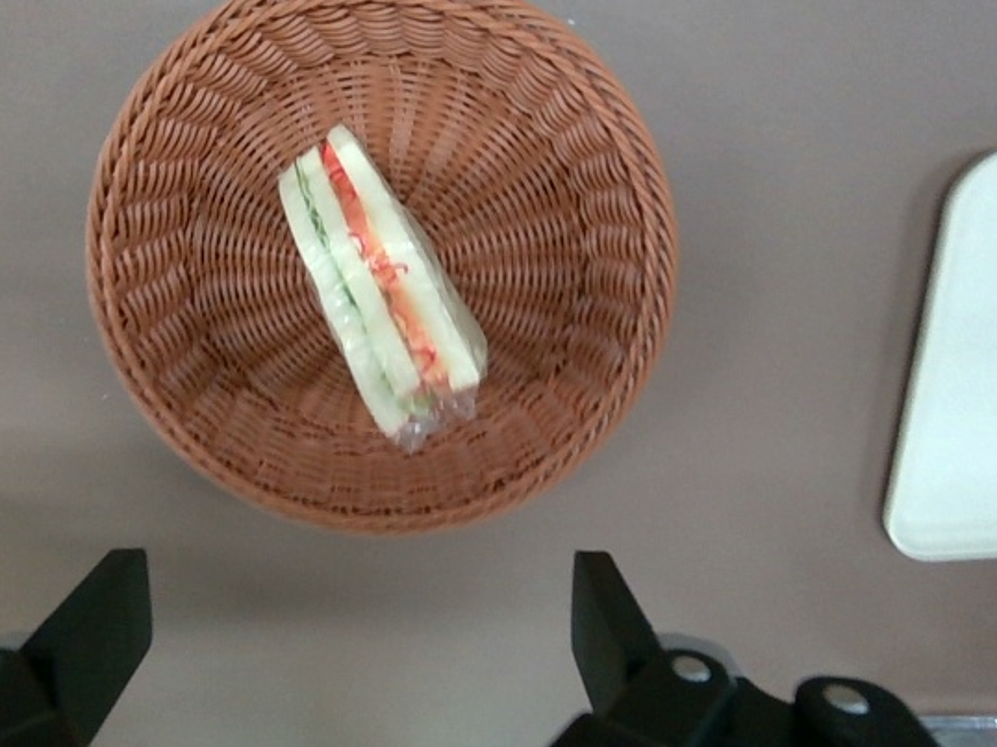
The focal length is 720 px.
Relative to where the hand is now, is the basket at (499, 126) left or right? Right
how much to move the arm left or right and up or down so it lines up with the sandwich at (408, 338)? Right by 0.8 centimetres / up by 2.5 centimetres
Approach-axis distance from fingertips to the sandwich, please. About 14.8 centimetres
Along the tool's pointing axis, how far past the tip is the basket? About 23.1 centimetres
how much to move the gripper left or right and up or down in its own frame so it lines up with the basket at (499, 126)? Right by 5.5 centimetres / up by 12.1 centimetres
